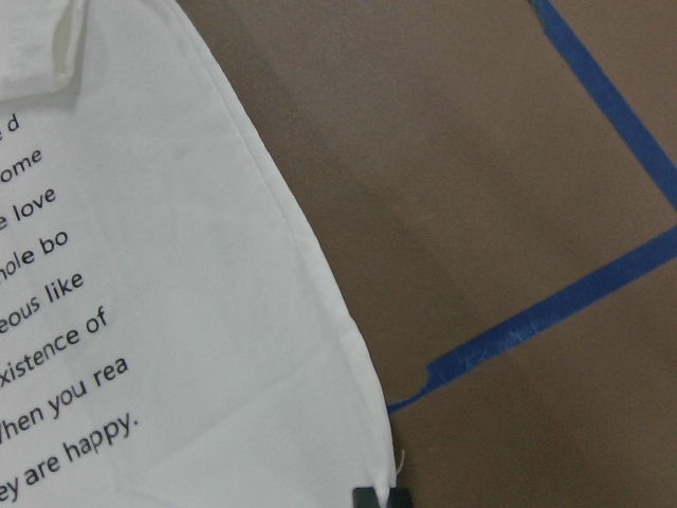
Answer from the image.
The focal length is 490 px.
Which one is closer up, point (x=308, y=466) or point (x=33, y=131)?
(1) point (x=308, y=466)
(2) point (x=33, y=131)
1
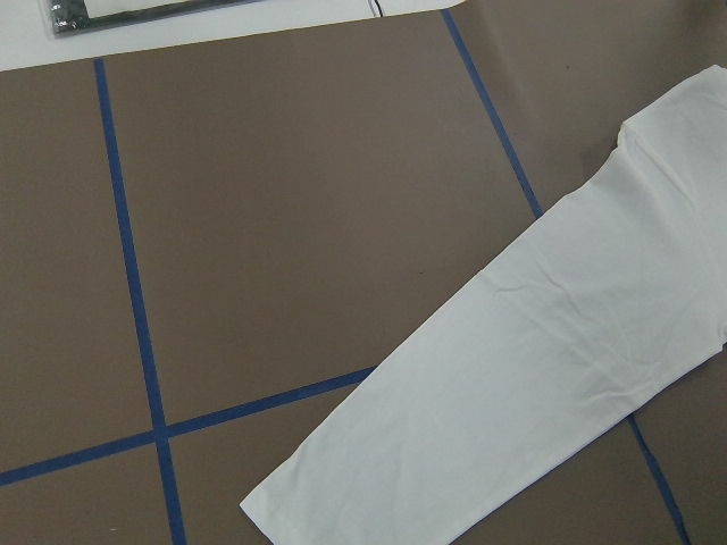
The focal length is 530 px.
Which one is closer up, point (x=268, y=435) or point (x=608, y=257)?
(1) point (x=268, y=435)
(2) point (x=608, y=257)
1
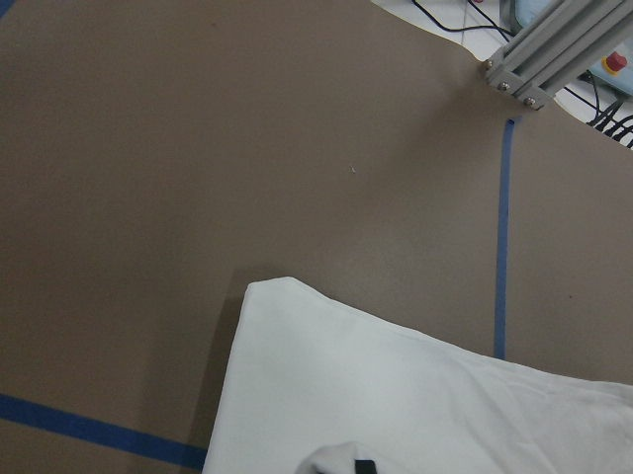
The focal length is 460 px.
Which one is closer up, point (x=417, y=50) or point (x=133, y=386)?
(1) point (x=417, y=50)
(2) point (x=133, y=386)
2
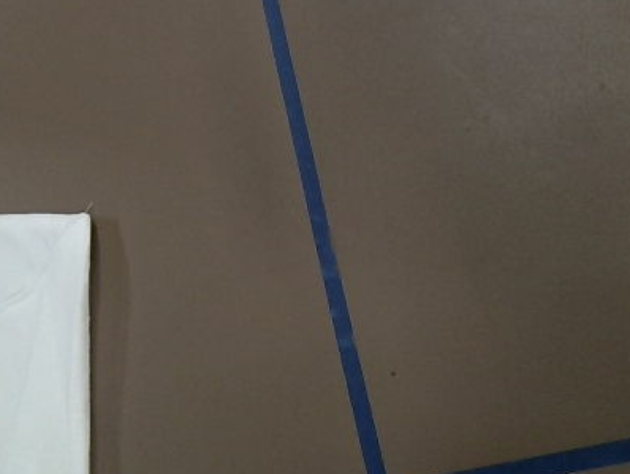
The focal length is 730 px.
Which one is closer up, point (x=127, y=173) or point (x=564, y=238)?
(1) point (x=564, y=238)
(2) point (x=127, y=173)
1
